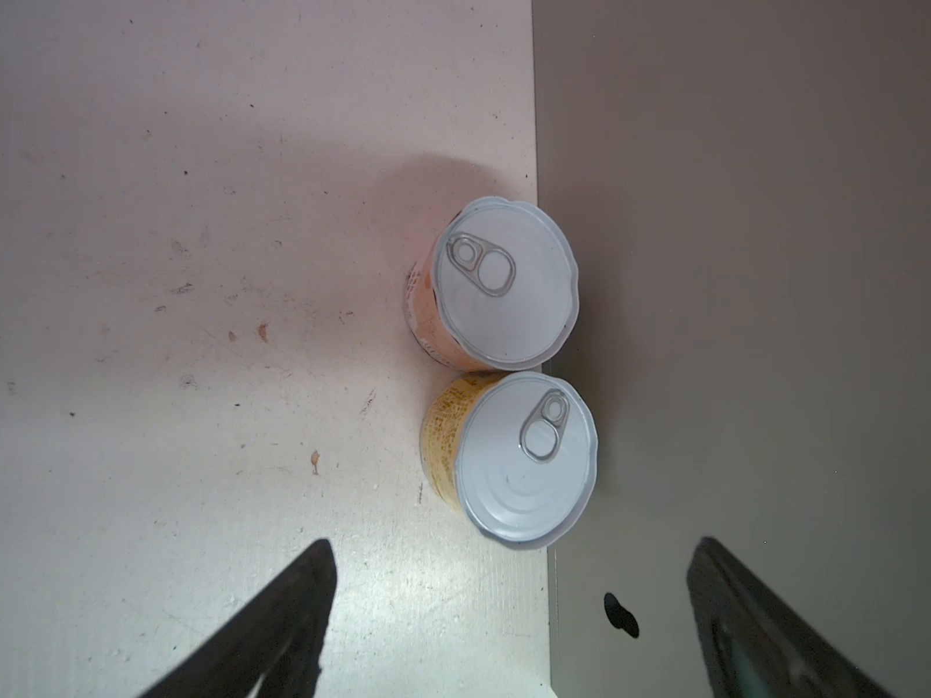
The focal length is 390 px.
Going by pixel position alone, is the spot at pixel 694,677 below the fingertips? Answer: yes
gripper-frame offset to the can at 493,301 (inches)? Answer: left: 0.2 inches; up: 1.0 inches; forward: 4.1 inches
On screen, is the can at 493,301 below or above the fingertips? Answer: above
